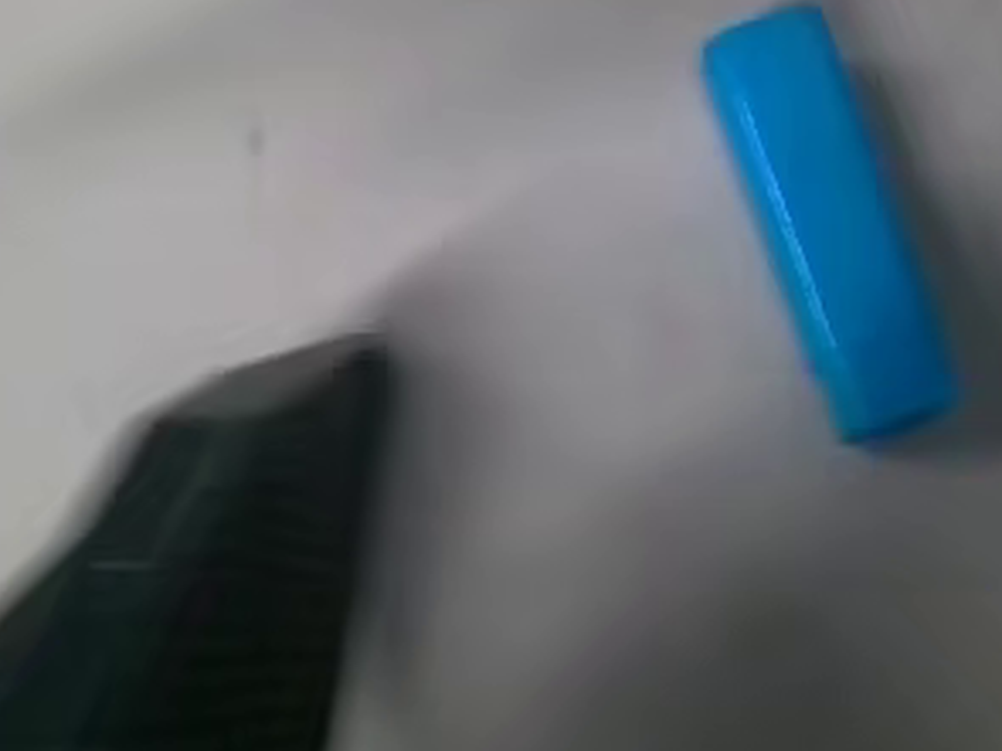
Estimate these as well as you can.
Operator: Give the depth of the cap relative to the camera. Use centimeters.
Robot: 10.1 cm
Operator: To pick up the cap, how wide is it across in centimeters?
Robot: 1.0 cm
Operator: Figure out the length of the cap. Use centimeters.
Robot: 3.4 cm
